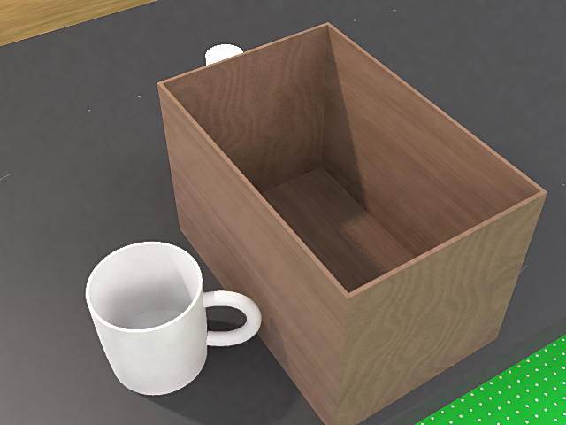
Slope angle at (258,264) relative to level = 90 deg
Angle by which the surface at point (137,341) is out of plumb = 0 deg
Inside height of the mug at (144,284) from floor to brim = 7.1 cm
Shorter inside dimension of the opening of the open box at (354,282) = 14.1 cm
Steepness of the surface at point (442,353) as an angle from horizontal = 90 deg
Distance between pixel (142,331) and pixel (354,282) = 19.0 cm
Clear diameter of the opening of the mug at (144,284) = 7.2 cm
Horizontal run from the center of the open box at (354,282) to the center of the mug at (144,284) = 14.2 cm
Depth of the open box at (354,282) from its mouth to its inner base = 14.7 cm
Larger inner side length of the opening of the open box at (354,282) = 22.1 cm
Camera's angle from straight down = 44 deg
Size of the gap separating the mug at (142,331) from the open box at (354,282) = 0.5 cm
